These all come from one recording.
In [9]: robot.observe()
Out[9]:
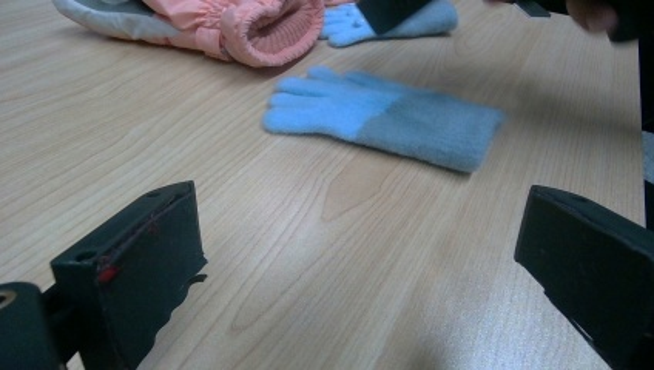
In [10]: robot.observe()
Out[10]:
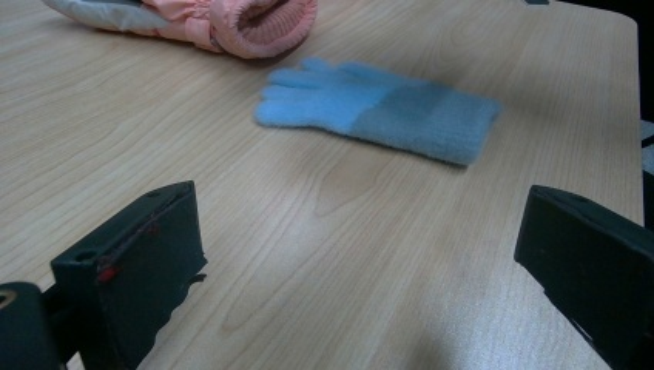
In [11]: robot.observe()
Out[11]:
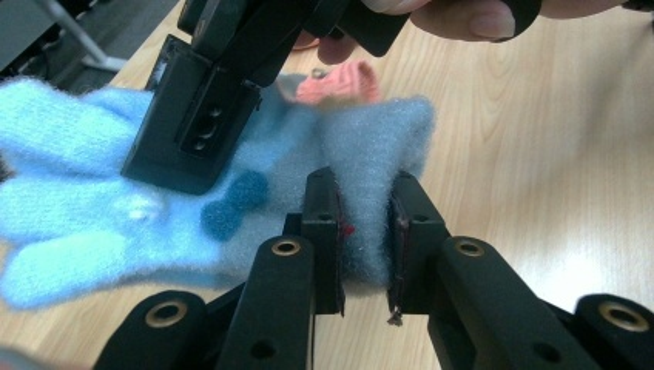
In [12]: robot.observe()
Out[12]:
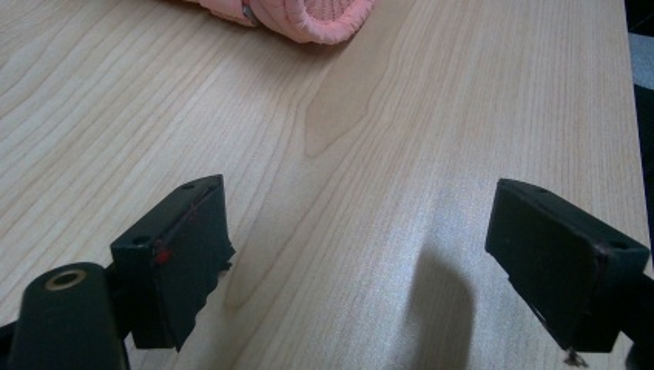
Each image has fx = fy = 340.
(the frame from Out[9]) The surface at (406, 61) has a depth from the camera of 0.269 meters.
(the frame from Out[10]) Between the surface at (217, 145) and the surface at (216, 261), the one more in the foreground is the surface at (216, 261).
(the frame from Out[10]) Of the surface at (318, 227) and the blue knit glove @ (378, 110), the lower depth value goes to the surface at (318, 227).
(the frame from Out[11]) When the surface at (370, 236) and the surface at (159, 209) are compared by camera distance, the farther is the surface at (159, 209).
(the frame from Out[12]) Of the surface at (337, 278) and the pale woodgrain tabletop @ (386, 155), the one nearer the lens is the surface at (337, 278).
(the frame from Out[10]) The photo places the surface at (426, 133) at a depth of 0.174 meters.
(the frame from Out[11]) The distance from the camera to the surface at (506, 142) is 0.284 meters.
